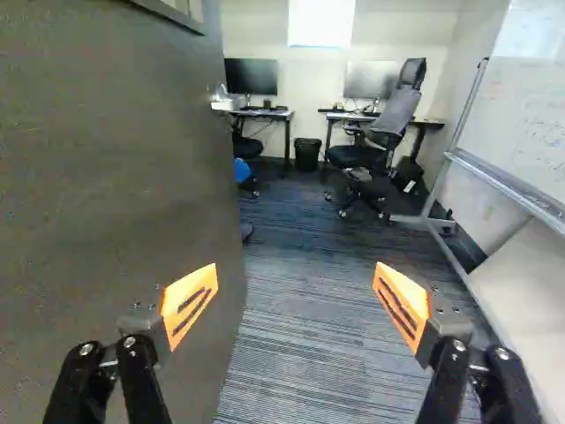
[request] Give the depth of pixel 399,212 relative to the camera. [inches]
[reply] It's 83.3 inches away.
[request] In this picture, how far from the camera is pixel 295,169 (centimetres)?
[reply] About 304.7 centimetres.
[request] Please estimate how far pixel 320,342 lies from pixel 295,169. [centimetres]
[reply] Roughly 242.3 centimetres.
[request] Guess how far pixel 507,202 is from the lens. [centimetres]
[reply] Its depth is about 131.5 centimetres.
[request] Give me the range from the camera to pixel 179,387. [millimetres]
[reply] 522 millimetres, roughly.
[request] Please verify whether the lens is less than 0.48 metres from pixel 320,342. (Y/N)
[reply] N.
